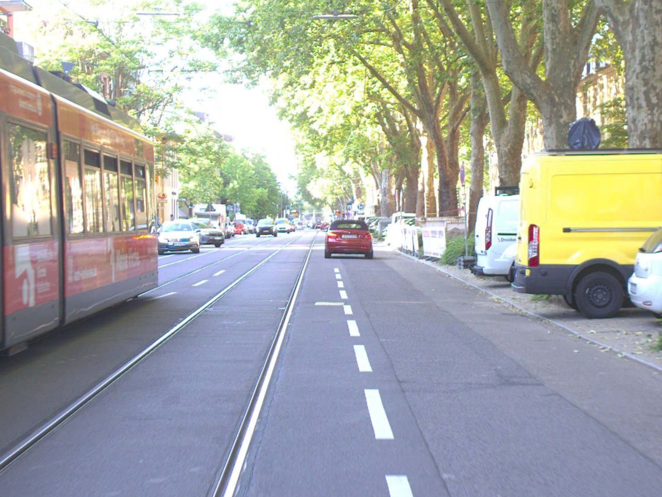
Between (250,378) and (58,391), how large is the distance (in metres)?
1.90

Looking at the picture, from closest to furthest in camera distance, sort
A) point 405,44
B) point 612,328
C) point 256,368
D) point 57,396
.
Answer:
point 57,396, point 256,368, point 612,328, point 405,44

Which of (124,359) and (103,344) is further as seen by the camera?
(103,344)

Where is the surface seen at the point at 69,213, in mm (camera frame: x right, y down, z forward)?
(-2952, -393, 17476)

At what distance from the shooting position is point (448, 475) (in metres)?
9.20

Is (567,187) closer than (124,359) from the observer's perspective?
No

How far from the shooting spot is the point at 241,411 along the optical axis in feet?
40.6

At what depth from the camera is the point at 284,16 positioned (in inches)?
2547

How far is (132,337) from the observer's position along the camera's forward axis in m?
19.8

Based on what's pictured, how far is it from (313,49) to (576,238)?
44.4 m

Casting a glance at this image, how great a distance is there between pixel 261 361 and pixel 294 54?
5181cm

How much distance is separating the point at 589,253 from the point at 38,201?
10.1 meters

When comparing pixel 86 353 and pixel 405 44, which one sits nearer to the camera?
pixel 86 353

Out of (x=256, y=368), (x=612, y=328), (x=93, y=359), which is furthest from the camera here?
(x=612, y=328)

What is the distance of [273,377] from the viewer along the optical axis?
15.0 metres

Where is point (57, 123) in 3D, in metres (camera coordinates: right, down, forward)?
(-3.01, -1.36, 17.00)

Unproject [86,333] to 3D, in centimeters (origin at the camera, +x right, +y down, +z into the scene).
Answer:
(-331, 114, 2092)

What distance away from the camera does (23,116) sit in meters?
15.2

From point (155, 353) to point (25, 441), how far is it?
22.7 ft

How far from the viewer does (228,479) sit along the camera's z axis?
30.1 ft

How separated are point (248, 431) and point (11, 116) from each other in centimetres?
513

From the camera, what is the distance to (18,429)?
11.3m

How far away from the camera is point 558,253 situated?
75.8 feet
